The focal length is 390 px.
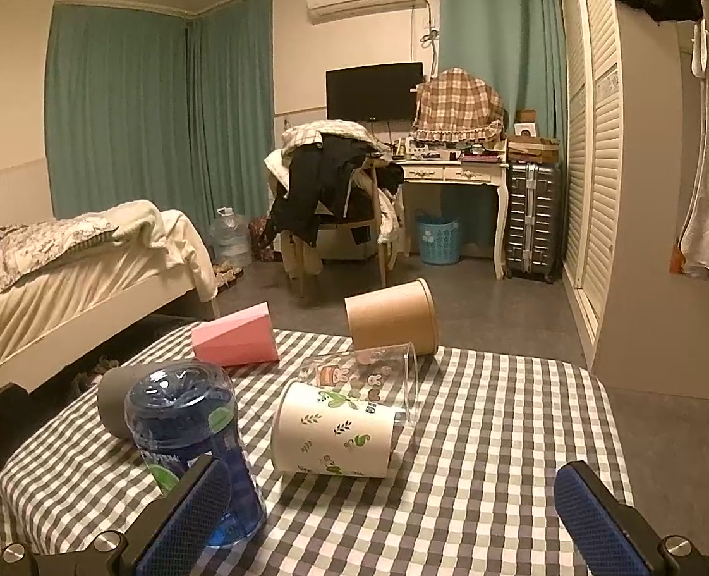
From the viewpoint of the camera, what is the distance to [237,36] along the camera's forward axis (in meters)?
2.943

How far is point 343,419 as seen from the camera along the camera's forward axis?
252 millimetres

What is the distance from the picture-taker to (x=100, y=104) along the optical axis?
2.381 meters

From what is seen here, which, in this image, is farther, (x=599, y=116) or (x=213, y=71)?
(x=213, y=71)

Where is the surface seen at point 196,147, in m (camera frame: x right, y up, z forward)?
(-1.547, 1.407, 3.420)

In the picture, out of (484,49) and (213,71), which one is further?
(213,71)

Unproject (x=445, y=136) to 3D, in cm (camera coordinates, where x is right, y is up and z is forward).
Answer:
(55.6, 99.2, 234.7)

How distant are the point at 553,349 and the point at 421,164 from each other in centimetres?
137.0

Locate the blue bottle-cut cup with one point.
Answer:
(193, 447)

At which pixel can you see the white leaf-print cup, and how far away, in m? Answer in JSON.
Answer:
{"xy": [334, 432], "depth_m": 0.247}

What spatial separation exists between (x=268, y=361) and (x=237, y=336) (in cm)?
4.9

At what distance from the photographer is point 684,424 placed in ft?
2.855

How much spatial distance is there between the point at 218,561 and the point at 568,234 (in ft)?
7.963

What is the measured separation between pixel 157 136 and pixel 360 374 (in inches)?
139.88

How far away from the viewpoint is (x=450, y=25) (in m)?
2.256

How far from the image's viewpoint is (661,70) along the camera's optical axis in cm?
74.6

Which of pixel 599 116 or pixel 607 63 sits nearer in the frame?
pixel 607 63

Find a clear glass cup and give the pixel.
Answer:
[369,382]

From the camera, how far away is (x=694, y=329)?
91.6 centimetres

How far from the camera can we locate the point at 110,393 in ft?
0.959
